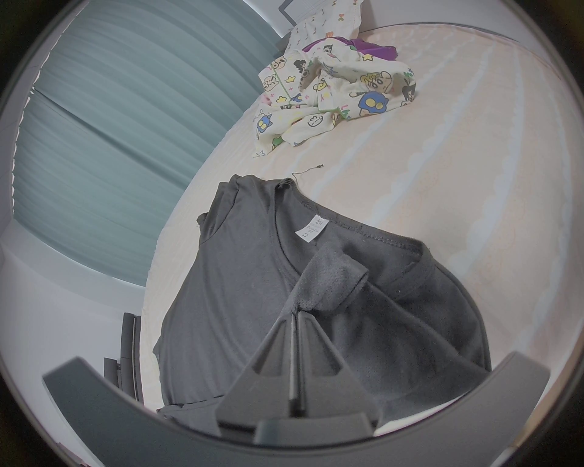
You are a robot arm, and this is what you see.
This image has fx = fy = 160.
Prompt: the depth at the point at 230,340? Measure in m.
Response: 0.167 m

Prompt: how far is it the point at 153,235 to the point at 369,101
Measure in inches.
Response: 83.2 in

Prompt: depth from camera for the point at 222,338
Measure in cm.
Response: 17.5 cm

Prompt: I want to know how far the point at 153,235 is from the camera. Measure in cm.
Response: 143.7 cm

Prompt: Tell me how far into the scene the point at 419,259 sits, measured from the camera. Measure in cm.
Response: 8.9 cm

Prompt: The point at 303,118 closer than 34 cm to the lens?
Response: Yes

